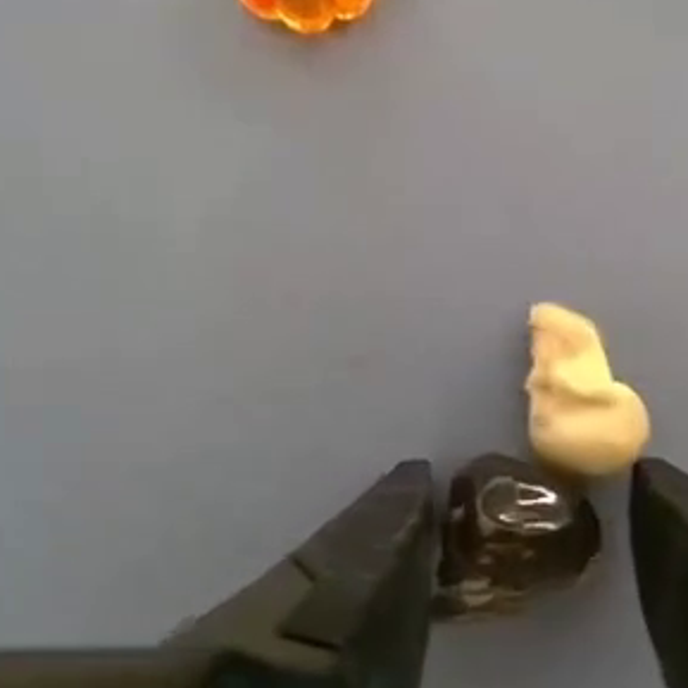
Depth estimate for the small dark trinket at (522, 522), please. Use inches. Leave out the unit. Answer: 3.8
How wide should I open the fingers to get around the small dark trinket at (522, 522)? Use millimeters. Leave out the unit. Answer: 20
